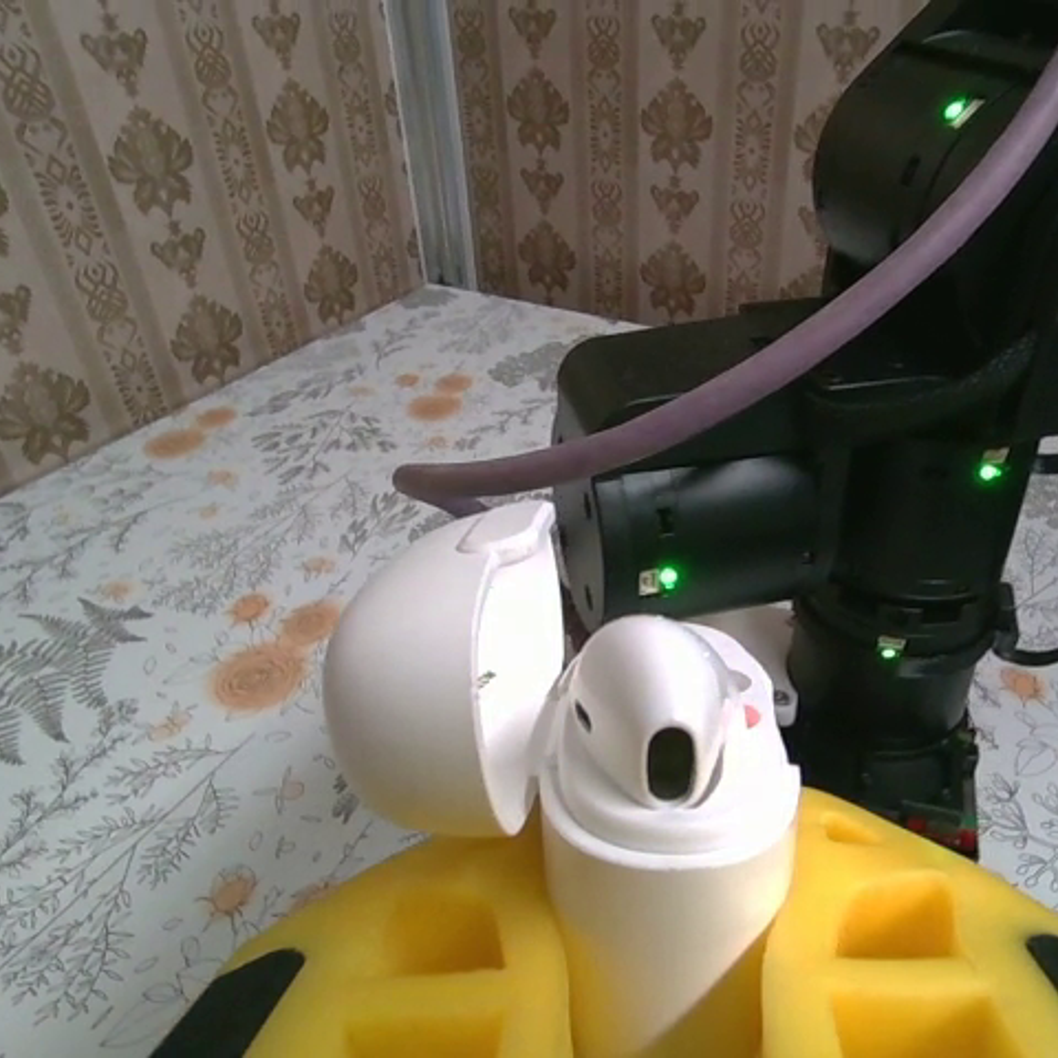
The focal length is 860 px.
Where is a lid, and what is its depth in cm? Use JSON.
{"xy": [430, 686], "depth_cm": 5.8}
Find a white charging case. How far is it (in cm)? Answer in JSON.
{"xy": [662, 871], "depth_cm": 5.9}
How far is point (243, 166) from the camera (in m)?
0.685
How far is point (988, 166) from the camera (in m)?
0.151
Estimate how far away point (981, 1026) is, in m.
0.056
